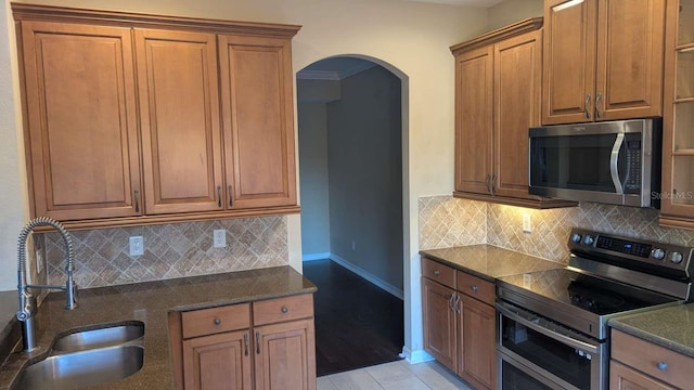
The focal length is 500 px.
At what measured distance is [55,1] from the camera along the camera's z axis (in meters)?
2.69

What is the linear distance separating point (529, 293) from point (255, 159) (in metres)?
1.67

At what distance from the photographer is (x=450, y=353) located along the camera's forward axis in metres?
3.44

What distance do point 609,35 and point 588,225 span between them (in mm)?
1186

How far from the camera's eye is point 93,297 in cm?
271

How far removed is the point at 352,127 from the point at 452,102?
9.36 ft

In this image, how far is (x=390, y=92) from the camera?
5293 millimetres

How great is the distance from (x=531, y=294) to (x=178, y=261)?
6.77ft

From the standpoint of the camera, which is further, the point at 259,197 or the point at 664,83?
the point at 259,197

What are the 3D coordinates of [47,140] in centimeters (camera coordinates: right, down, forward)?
(-147, -27, 244)

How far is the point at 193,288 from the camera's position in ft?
9.27

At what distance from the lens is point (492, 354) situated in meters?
3.00

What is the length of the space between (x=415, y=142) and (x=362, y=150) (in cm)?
255

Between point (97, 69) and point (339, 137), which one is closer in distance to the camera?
point (97, 69)

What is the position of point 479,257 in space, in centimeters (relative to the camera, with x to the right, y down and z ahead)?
(94, 44, 350)

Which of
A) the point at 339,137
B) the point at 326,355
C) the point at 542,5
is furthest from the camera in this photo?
the point at 339,137

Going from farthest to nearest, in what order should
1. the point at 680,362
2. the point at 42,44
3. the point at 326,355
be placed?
the point at 326,355 > the point at 42,44 > the point at 680,362

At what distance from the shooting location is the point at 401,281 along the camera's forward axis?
5383mm

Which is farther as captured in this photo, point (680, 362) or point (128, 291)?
point (128, 291)

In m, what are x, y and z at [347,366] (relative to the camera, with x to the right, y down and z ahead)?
(0.00, 1.30, 3.77)

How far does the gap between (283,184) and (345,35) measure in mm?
1195

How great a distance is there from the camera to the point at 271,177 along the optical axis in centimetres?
286

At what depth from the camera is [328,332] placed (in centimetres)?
446
